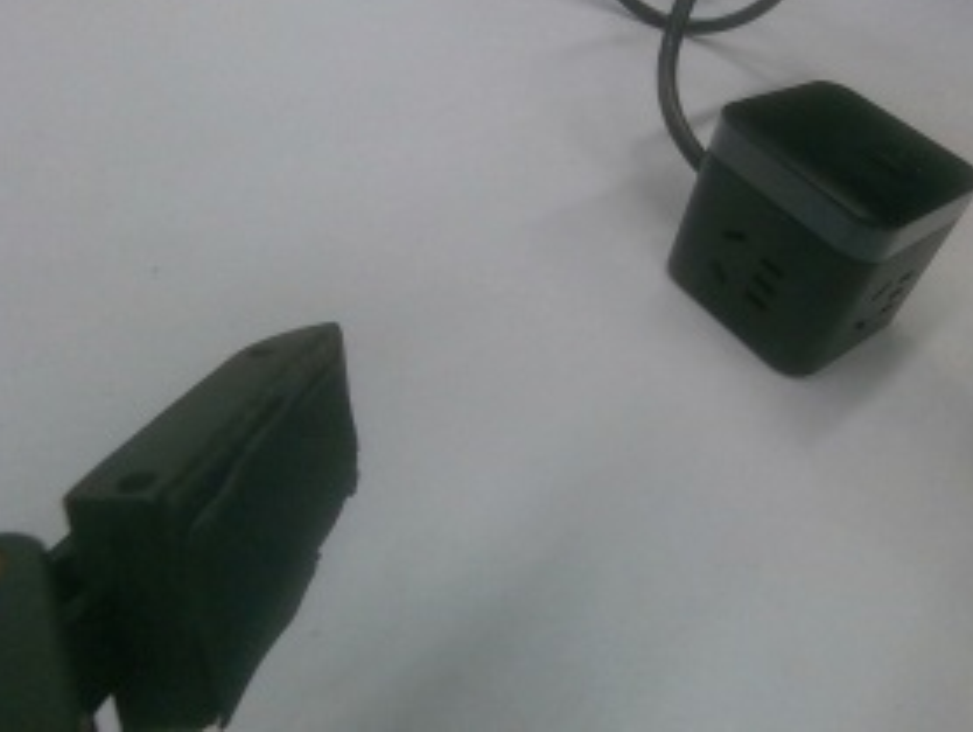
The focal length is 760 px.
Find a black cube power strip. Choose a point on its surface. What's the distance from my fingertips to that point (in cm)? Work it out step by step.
Where the fingertips would meet: pixel (660, 362), depth ≈ 11.4 cm
Black cube power strip: pixel (827, 201), depth ≈ 18.7 cm
Ahead = object depth - fingertip depth = 18.7 - 11.4 = 7.3 cm
Right of the fingertips ≈ 4.8 cm
Down from the fingertips ≈ -3.5 cm
Distance = √(ahead² + right² + down²) = √(7.3² + 4.8² + (-3.5)²) = 9.4 cm
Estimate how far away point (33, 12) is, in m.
0.267
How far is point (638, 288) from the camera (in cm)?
23.3
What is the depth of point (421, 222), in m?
0.234
